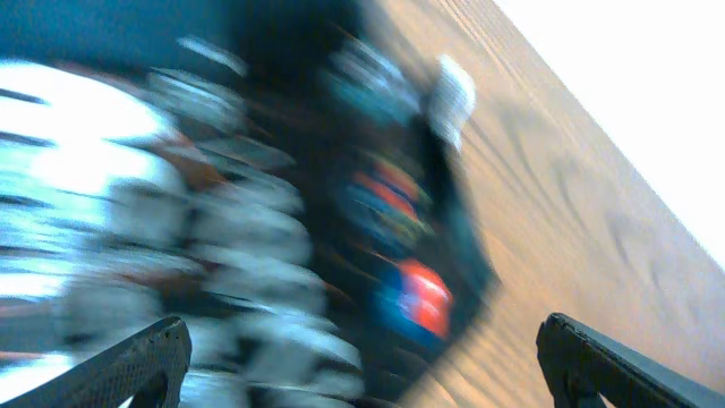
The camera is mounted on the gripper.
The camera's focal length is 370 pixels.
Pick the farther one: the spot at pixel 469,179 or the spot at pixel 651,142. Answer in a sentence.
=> In terms of distance to the camera, between the spot at pixel 469,179 and the spot at pixel 651,142 the larger belongs to the spot at pixel 651,142.
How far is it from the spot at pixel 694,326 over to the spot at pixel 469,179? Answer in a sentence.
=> Measured in 3D, the distance from the spot at pixel 694,326 to the spot at pixel 469,179 is 42.5 cm.
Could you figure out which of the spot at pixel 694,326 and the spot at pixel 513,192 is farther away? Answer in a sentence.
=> Given the spot at pixel 694,326 and the spot at pixel 513,192, the farther one from the lens is the spot at pixel 694,326.
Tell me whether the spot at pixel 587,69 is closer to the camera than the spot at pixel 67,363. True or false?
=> False
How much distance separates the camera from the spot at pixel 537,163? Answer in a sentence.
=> The photo places the spot at pixel 537,163 at a depth of 37.2 cm.
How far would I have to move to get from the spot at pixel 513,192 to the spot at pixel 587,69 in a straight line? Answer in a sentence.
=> The spot at pixel 513,192 and the spot at pixel 587,69 sit about 15.8 cm from each other.
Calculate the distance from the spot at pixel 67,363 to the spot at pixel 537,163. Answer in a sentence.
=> The 3D distance between the spot at pixel 67,363 and the spot at pixel 537,163 comes to 38.5 cm.
